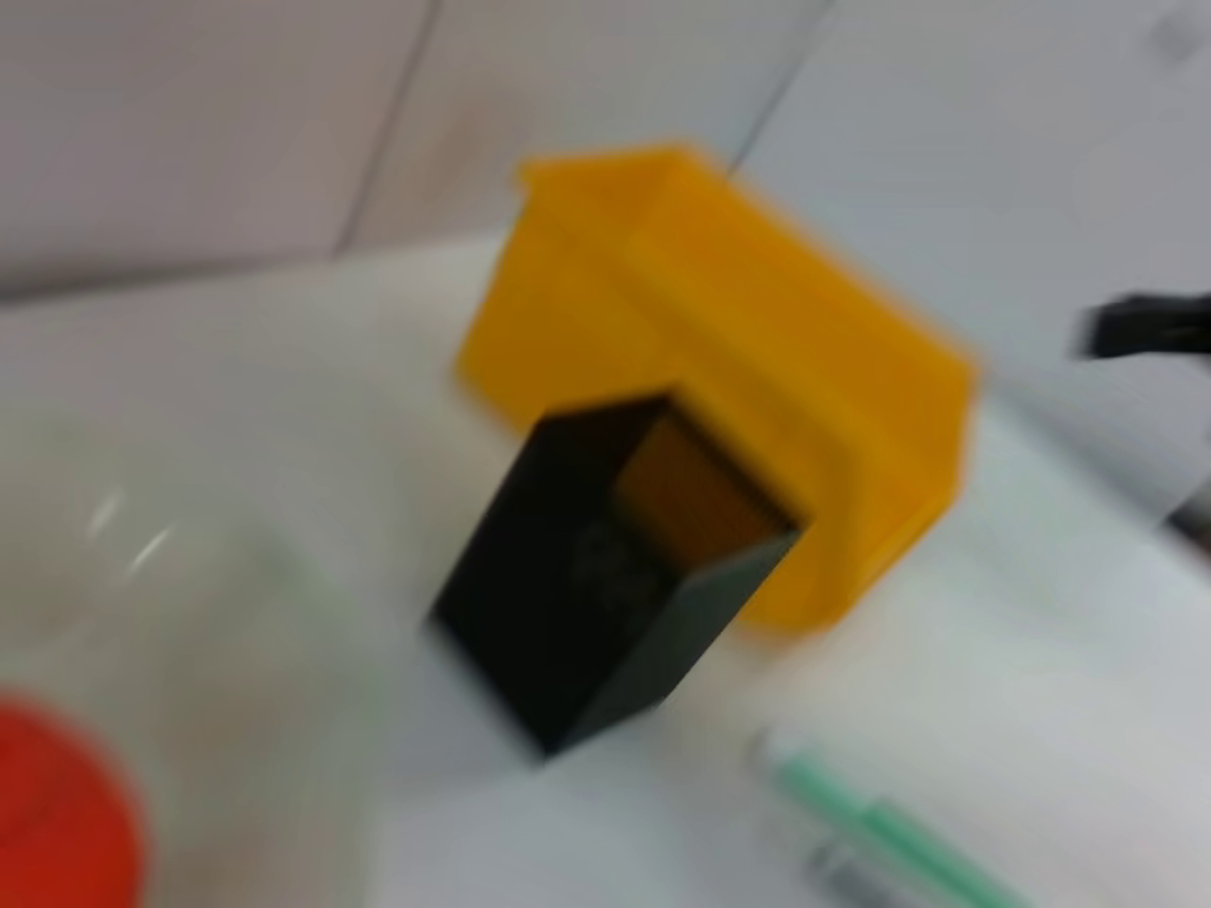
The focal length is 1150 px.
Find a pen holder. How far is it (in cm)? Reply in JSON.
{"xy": [606, 570], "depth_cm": 36.0}
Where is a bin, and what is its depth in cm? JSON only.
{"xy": [757, 305], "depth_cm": 58.1}
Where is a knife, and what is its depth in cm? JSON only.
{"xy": [890, 833], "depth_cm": 43.6}
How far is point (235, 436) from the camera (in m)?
0.441
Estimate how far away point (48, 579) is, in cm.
35.1
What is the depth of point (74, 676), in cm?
33.7
